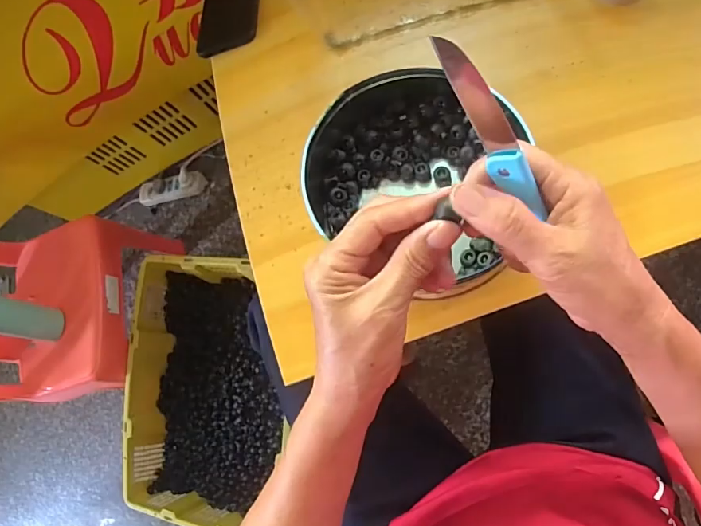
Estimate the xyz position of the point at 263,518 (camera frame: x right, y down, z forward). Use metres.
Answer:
(-0.068, 0.175, 0.309)

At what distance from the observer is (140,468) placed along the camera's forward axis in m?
0.846

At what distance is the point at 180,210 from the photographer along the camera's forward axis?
3.815 feet

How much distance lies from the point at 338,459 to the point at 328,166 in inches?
10.30

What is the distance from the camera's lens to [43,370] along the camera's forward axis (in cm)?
81.7

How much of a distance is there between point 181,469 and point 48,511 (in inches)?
26.82

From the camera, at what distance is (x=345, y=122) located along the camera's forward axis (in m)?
0.460

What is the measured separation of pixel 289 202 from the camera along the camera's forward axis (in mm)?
481

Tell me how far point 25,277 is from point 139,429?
0.413 m

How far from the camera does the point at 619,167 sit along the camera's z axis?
1.344 feet

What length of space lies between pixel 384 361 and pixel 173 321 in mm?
762

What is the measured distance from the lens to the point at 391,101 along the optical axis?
451 mm

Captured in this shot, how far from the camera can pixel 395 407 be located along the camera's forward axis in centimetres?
49.9

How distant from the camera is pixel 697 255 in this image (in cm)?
82.4

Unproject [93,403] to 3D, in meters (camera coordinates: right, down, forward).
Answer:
(-0.693, 0.331, 1.125)

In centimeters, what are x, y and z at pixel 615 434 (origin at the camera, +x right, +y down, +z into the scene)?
(28.3, 18.2, 44.8)
